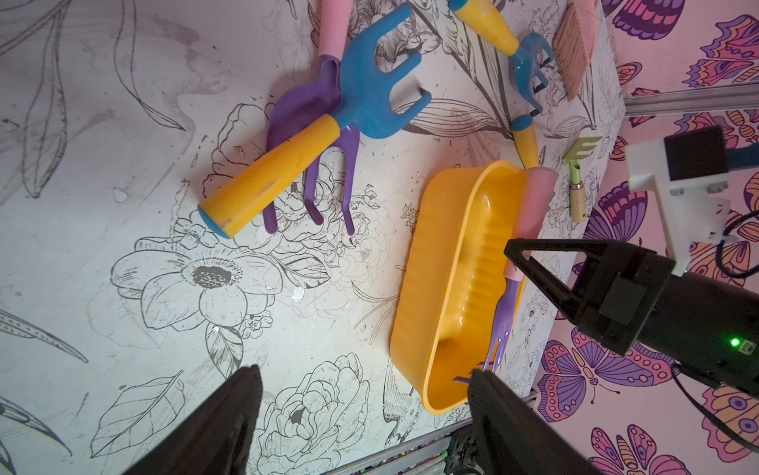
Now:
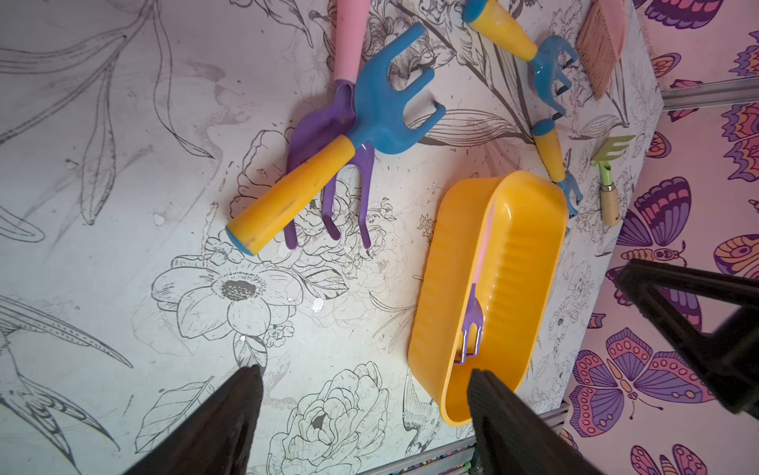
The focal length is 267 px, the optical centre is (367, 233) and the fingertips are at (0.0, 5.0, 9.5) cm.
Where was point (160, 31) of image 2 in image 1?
out of view
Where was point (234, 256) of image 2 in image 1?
[207, 240]
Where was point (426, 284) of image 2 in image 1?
[408, 273]
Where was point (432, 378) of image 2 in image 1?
[414, 369]
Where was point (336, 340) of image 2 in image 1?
[317, 331]
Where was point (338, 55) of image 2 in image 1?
[323, 29]
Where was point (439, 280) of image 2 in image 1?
[422, 269]
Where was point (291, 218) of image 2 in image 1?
[271, 200]
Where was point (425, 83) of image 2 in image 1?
[411, 68]
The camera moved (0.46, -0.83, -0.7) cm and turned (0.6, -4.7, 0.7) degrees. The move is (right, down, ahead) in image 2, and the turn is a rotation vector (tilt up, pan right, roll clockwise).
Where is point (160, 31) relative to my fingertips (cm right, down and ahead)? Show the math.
Match in image 1: out of view, so can't triangulate
Estimated depth ≈ 14.7 cm
Right of the camera ≈ -11.4 cm
Down from the camera ≈ -10.5 cm
From the fingertips = (right, down, depth) - fingertips = (-11.4, -10.5, 14.7) - (0.0, 5.0, 9.5) = (-11.4, -15.5, 5.2) cm
Between the fingers? no
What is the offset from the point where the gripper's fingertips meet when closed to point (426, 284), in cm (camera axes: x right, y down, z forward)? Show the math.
Match in image 1: (408, 273)
Lens distortion: small
With the camera's turn undone = (408, 273) rotated by (-0.6, 4.7, -0.7) degrees = (431, 276)
Parallax in y = 276 - 284 = -8 px, too small to triangulate
Estimated depth ≈ 28.3 cm
Right of the camera ≈ 6.3 cm
Down from the camera ≈ 5.0 cm
From the fingertips = (right, down, depth) - fingertips = (6.3, 5.0, 28.3) - (0.0, 5.0, 9.5) = (6.3, 0.0, 18.8) cm
Between the fingers? no
